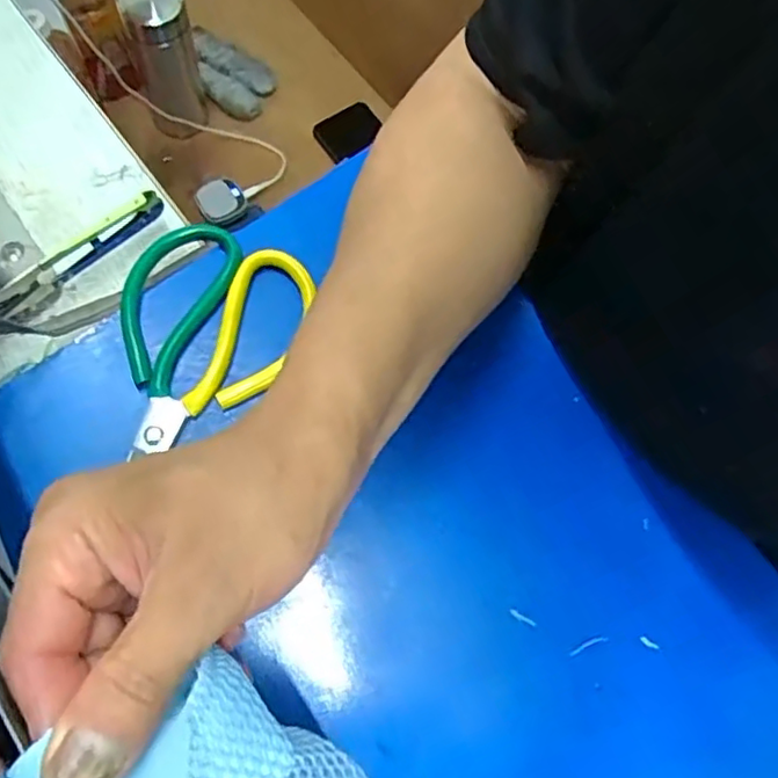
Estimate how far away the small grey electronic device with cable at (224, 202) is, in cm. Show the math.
Edges: (210, 180), (232, 223)
Physical size ≈ 6.0 cm
Size in the image = sqrt((232 - 210)^2 + (223 - 180)^2) = 48 px
Focal length ≈ 700 px
Depth = focal length * physical size / size in the image = 700 * 6.0 / 48 = 87.5 cm
